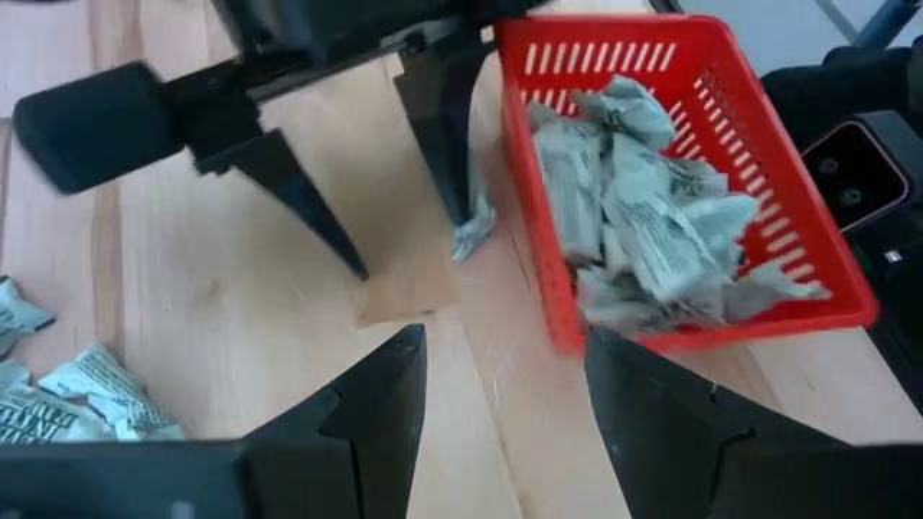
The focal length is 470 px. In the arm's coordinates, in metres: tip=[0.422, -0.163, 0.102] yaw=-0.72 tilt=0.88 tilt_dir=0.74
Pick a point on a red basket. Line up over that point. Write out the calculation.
Red basket: at (566, 52)
Where the gripper would land: (463, 421)
Offset right in the picture ≈ 0.040 m
Offset up in the picture ≈ 0.150 m
Picture right, in the arm's axes = (cos(yaw), sin(yaw)) = (cos(-0.72), sin(-0.72)) = (0.752, -0.659)
Picture up, in the arm's axes = (-sin(yaw), cos(yaw)) = (0.659, 0.752)
Move = offset right × picture right + offset up × picture up = 0.040 × (0.752, -0.659) + 0.150 × (0.659, 0.752) = (0.129, 0.086) m
Goal = tip + move = (0.422, -0.163) + (0.129, 0.086) = (0.551, -0.077) m
Distance to move = √(0.129² + 0.086²) = 0.155 m
Already lined up (within 0.02 m)? 0.155 ≥ 0.02, so no
